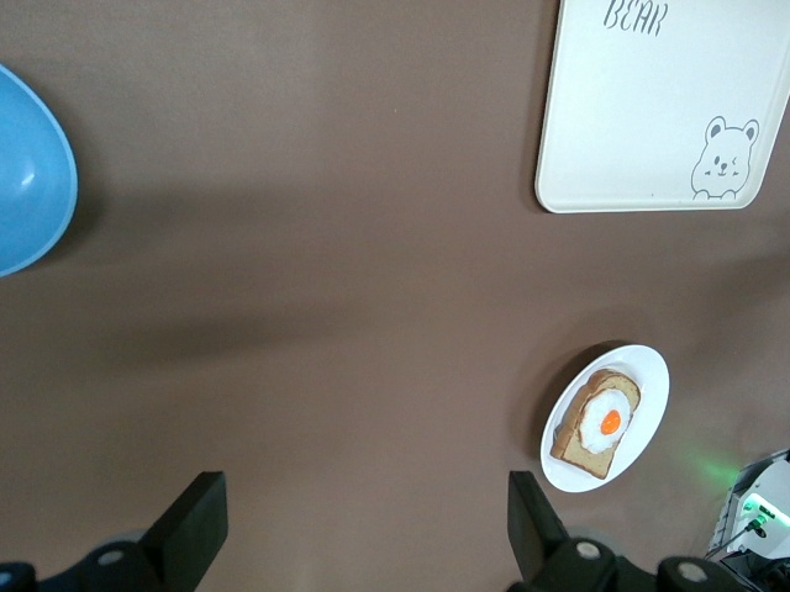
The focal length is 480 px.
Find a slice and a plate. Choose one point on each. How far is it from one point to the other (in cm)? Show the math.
Slice: pixel (596, 419), depth ≈ 61.4 cm
Plate: pixel (640, 363), depth ≈ 63.0 cm
Difference in the image plane ≈ 9.6 cm
Depth difference = 63.0 − 61.4 = 1.6 cm
Straight-line distance = √(difference in the image plane² + depth difference²) = √(9.6² + 1.6²) = 9.7 cm
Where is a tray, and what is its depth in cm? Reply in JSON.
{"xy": [670, 91], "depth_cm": 51.9}
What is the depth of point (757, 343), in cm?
79.3
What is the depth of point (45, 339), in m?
0.35
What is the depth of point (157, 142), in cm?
33.8
